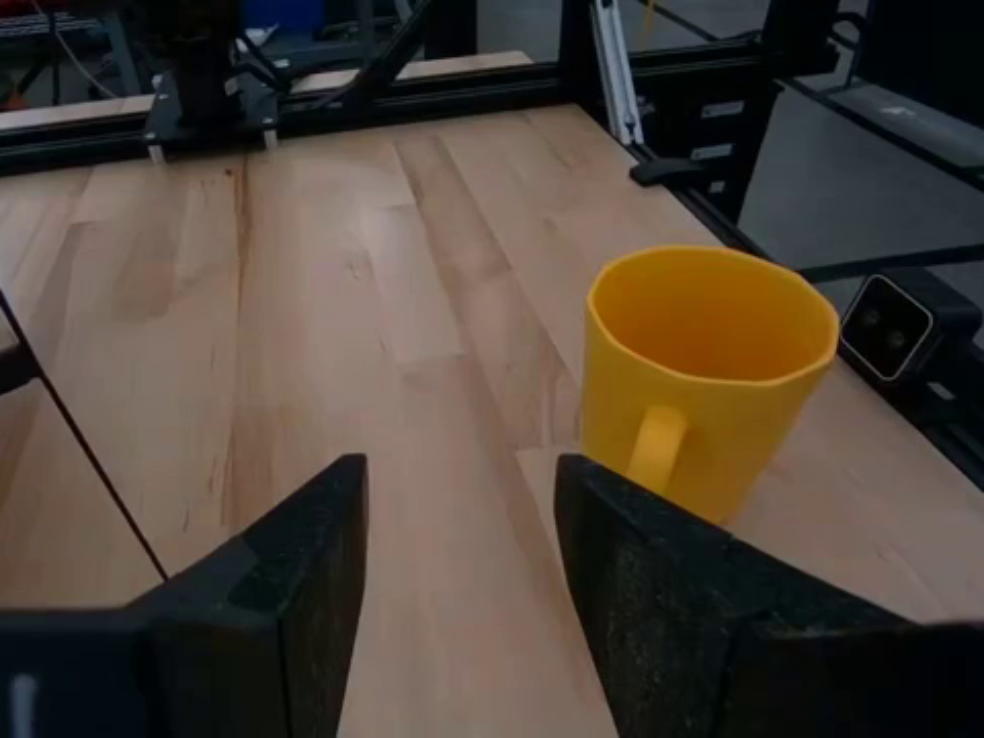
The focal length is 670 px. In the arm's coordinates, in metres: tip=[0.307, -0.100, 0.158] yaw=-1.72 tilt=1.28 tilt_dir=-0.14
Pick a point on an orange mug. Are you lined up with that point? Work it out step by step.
Orange mug: pixel (710, 326)
Going straight down, the gripper lands: below the image
Gap right in the image ~ 0.116 m
Gap up in the image ~ 0.169 m
Image right, in the arm's axes = (cos(yaw), sin(yaw)) = (cos(-1.72), sin(-1.72)) = (-0.149, -0.989)
Image up, in the arm's axes = (-sin(yaw), cos(yaw)) = (0.989, -0.149)
Move = gap right * image right + gap up * image up = 0.116 * (-0.149, -0.989) + 0.169 * (0.989, -0.149) = (0.150, -0.140) m
Target = tip + move = (0.307, -0.100) + (0.150, -0.140) = (0.457, -0.240) m
Distance to move = sqrt(0.150**2 + (-0.140)**2) = 0.205 m
Lined up (within 0.02 m)? 0.205 >= 0.02, so no
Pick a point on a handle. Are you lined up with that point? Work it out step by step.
Handle: pixel (661, 437)
Going straight down, the gripper lands: below the image
Gap right in the image ~ 0.069 m
Gap up in the image ~ 0.087 m
Image right, in the arm's axes = (cos(yaw), sin(yaw)) = (cos(-1.72), sin(-1.72)) = (-0.149, -0.989)
Image up, in the arm's axes = (-sin(yaw), cos(yaw)) = (0.989, -0.149)
Move = gap right * image right + gap up * image up = 0.069 * (-0.149, -0.989) + 0.087 * (0.989, -0.149) = (0.076, -0.081) m
Target = tip + move = (0.307, -0.100) + (0.076, -0.081) = (0.383, -0.181) m
Distance to move = sqrt(0.076**2 + (-0.081)**2) = 0.111 m
Lined up (within 0.02 m)? 0.111 >= 0.02, so no
